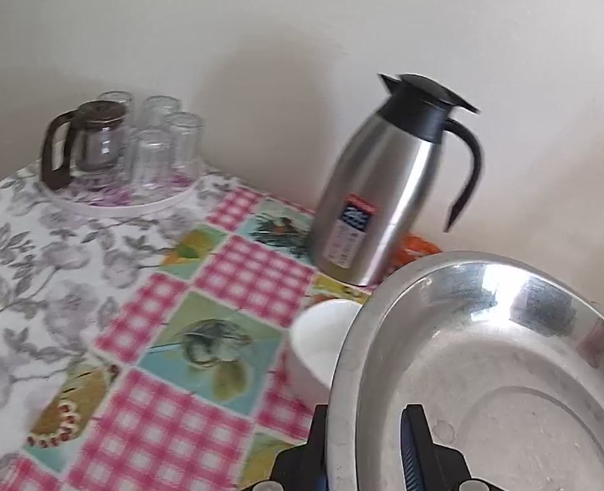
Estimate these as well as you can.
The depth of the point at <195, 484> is 255 millimetres.
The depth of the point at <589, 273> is 577 millimetres.
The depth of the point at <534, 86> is 484 millimetres.
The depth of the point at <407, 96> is 417 millimetres.
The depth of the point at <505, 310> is 181 millimetres.
